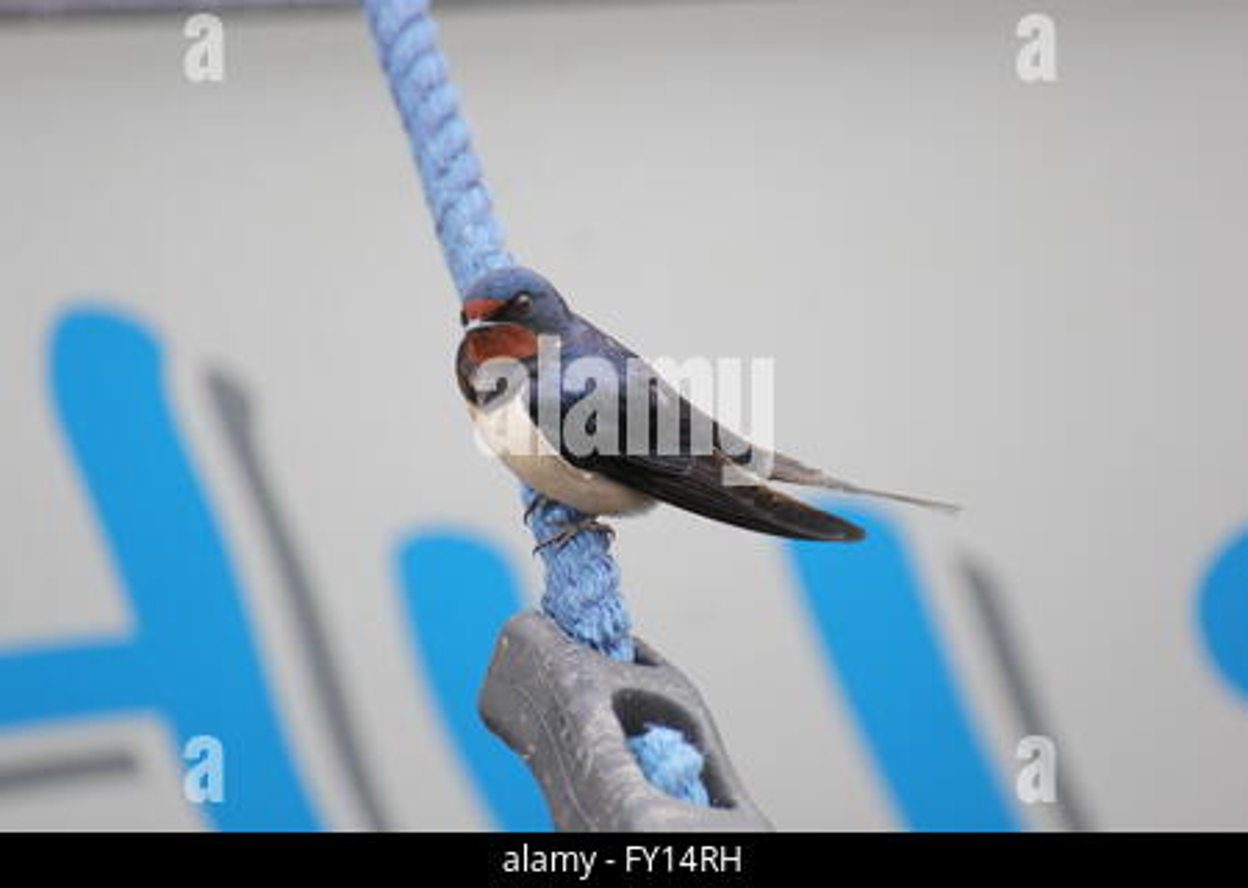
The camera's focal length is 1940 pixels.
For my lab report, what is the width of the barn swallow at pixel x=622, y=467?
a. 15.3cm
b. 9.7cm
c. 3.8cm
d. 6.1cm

d.

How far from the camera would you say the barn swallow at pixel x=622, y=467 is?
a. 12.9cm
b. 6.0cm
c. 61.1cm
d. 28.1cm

c.

